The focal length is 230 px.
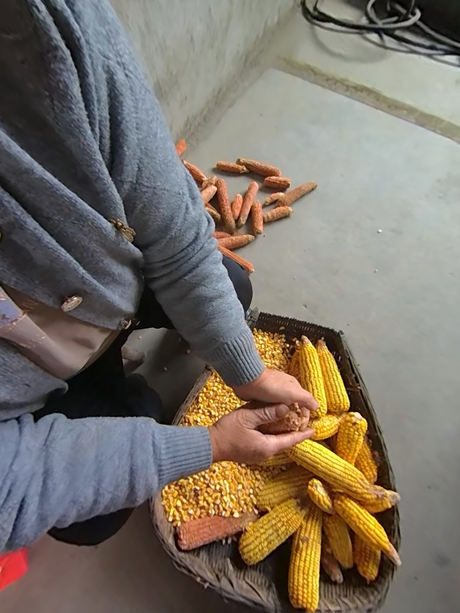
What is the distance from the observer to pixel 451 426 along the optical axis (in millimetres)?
664

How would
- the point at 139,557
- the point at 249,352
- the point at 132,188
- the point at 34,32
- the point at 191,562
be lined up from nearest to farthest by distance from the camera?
the point at 34,32 < the point at 132,188 < the point at 249,352 < the point at 191,562 < the point at 139,557

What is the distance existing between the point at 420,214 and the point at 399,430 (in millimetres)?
750

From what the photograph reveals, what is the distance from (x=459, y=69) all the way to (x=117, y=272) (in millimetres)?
1783

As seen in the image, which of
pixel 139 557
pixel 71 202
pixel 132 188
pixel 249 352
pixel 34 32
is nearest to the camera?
pixel 34 32

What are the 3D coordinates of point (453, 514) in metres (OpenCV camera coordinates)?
(0.570, 0.531, 0.590)

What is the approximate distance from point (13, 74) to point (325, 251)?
842 millimetres

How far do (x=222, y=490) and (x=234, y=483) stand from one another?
30 mm

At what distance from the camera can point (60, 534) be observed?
294 millimetres

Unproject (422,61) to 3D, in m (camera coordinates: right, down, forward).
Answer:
(0.888, -1.126, 1.066)

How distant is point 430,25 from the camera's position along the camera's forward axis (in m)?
1.091

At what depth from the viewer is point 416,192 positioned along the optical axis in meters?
0.892

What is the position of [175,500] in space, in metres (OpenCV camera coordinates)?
(-0.125, 0.446, 0.531)

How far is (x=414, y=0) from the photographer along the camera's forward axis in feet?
3.364

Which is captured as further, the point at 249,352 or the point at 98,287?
the point at 249,352

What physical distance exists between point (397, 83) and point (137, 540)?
2.043m

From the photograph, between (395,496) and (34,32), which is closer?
(34,32)

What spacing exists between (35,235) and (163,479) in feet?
0.870

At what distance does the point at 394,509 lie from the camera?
495 millimetres

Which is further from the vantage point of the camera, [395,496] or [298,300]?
[298,300]

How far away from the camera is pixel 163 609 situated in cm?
54.5

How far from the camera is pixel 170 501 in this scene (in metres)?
0.531

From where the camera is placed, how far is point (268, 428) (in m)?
0.311
